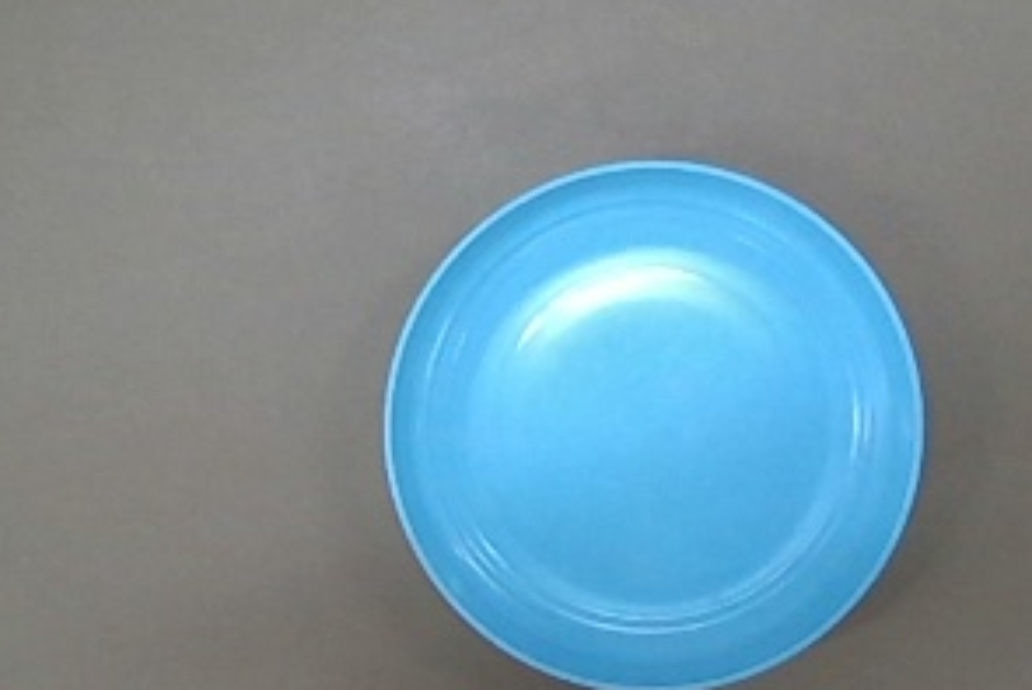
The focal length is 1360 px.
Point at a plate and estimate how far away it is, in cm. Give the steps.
Location: (659, 418)
Endpoints: (386, 427), (921, 427)
Apparent size = 921 - 386 = 535 px
Physical size ≈ 19.8 cm
Depth = focal length * physical size / apparent size = 1360 * 19.8 / 535 = 50.3 cm
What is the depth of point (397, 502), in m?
0.505
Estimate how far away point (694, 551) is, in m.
0.523
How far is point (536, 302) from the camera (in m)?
0.516
